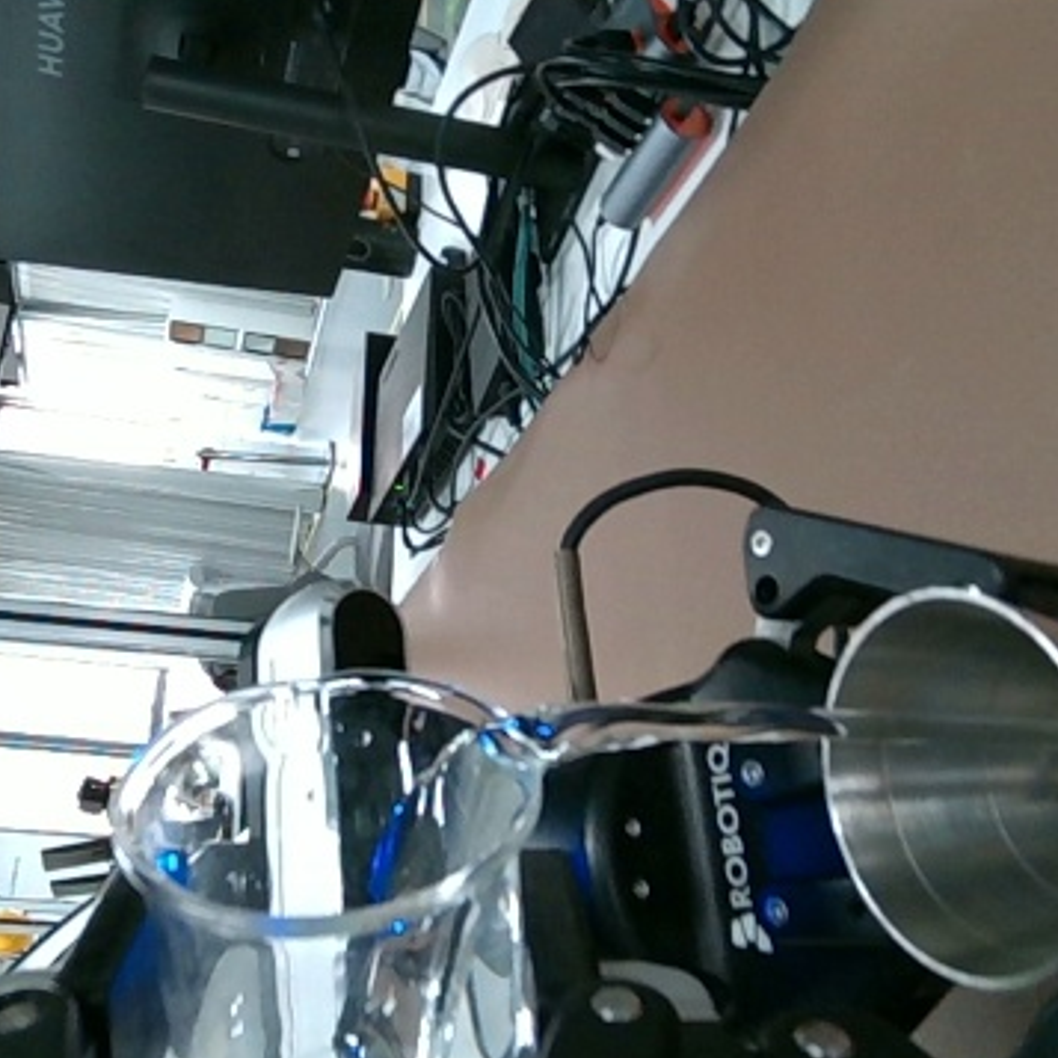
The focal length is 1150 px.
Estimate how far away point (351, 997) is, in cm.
12.7
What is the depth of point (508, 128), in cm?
87.3
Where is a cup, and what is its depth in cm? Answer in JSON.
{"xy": [321, 834], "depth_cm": 16.0}
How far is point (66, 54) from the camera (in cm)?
87.2
